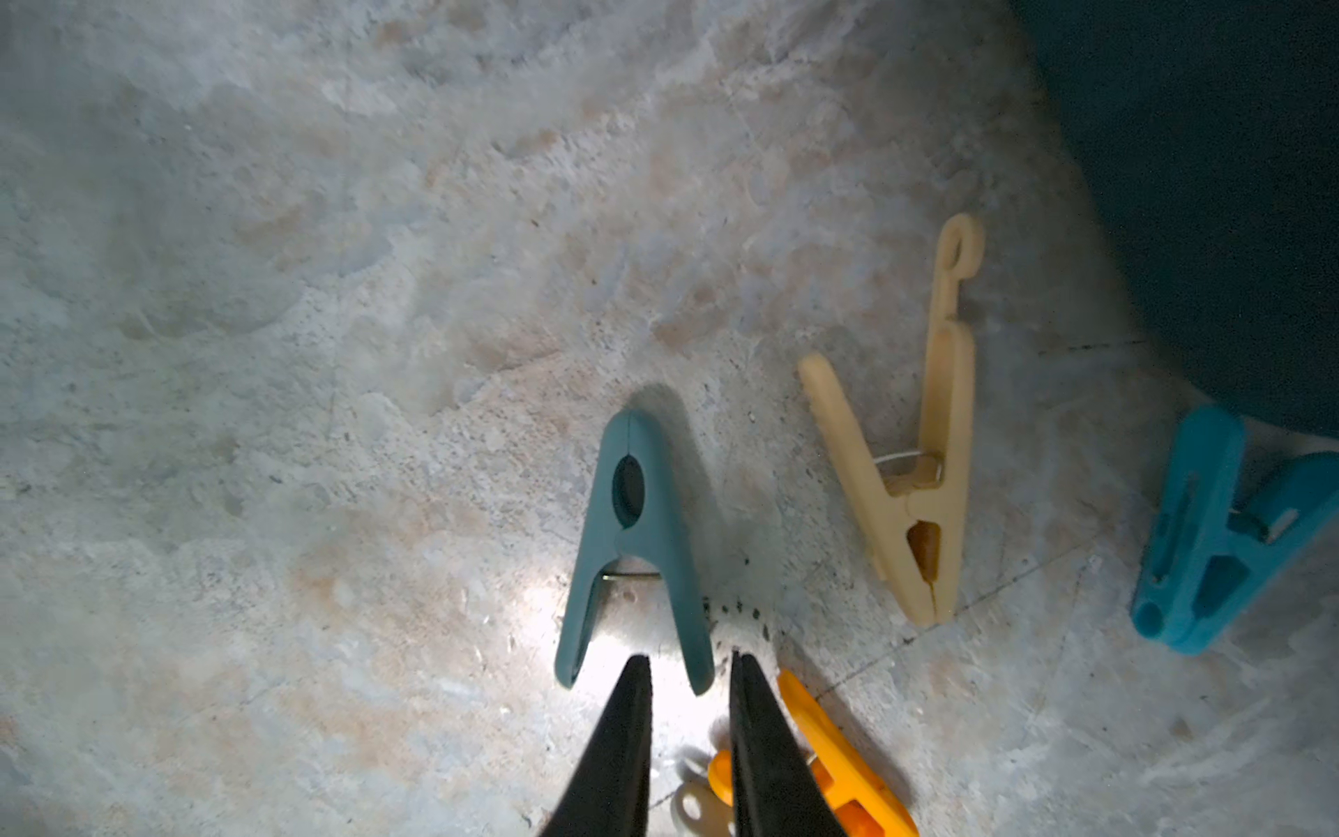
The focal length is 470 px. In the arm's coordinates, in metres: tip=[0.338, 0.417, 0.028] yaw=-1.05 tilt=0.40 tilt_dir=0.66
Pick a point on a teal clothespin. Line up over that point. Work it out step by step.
Teal clothespin: at (637, 536)
Where the gripper would land: (681, 652)
Offset right in the image: about -0.010 m
Offset up in the image: about 0.024 m
Image right, in the arm's axes = (cos(yaw), sin(yaw)) = (cos(-1.05), sin(-1.05)) = (0.498, -0.867)
Image up, in the arm's axes = (-sin(yaw), cos(yaw)) = (0.867, 0.498)
Move = offset right * image right + offset up * image up = -0.010 * (0.498, -0.867) + 0.024 * (0.867, 0.498) = (0.016, 0.021) m
Goal = tip + move = (0.338, 0.417) + (0.016, 0.021) = (0.354, 0.438) m
Length of the move = sqrt(0.016^2 + 0.021^2) = 0.026 m
Already lined up (within 0.02 m)? 0.026 >= 0.02, so no
